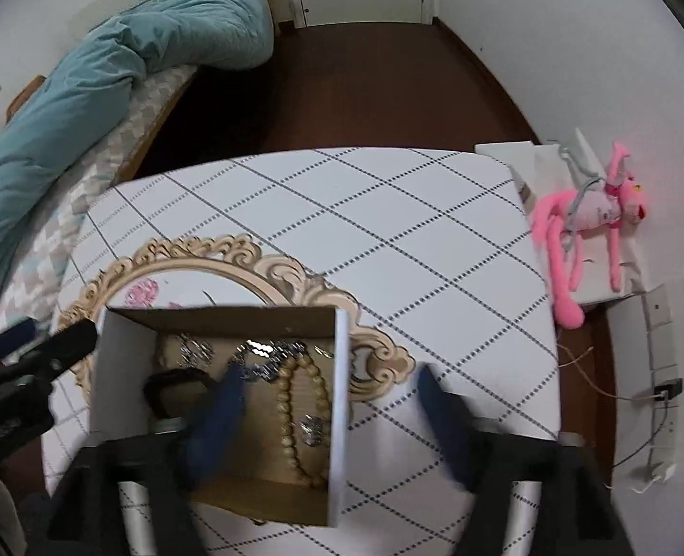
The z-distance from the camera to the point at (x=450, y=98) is 40in.
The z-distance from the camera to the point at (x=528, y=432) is 7in.
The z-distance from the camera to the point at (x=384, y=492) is 7in.
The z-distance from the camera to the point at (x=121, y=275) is 10in.
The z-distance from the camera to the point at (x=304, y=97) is 42in.
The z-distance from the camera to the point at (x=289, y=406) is 8in.
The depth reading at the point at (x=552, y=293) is 17in.
